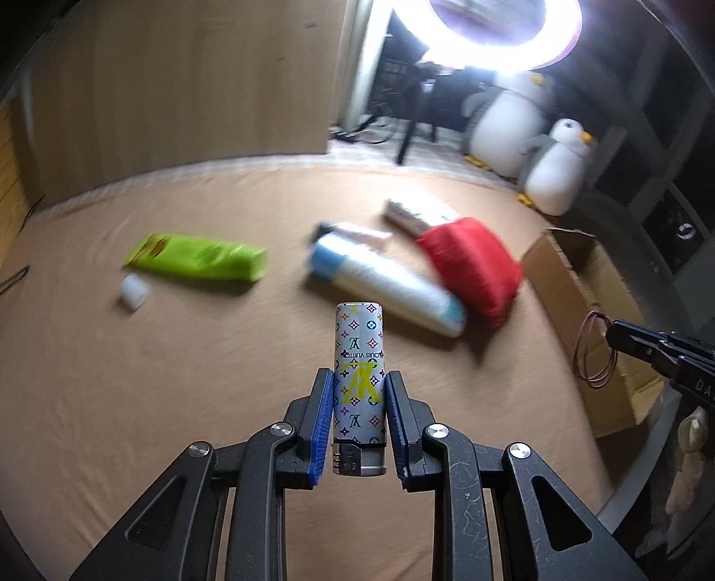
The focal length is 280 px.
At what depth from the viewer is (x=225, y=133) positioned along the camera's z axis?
0.302 m

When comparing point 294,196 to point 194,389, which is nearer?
point 194,389

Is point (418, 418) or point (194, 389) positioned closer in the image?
point (418, 418)

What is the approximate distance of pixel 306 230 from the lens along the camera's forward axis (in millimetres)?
272

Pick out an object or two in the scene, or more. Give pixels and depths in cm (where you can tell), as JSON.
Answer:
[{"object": "white patterned lighter", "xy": [359, 358], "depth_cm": 11.8}, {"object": "cardboard box", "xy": [581, 286]}, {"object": "red pouch", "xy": [474, 264], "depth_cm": 22.3}, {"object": "blue cap", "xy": [323, 255], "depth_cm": 22.5}, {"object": "pink bottle", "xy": [358, 233], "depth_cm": 25.8}, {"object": "flat packet", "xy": [416, 215], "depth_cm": 27.9}]

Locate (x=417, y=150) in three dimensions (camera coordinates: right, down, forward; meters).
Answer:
(0.110, -0.291, 0.451)

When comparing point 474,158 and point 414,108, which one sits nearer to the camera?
point 414,108

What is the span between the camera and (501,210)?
15.25 inches

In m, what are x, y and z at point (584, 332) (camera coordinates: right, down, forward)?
(0.242, 0.030, 0.221)

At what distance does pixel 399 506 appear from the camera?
152 mm

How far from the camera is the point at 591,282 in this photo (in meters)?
0.324

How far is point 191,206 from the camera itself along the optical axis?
26.4 centimetres

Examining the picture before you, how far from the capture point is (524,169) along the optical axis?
0.414 metres

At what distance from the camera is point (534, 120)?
35.6cm

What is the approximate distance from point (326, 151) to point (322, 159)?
0.83 inches

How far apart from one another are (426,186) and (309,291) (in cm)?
25.5

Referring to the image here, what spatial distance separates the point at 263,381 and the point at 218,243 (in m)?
0.131

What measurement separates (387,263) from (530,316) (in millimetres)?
183
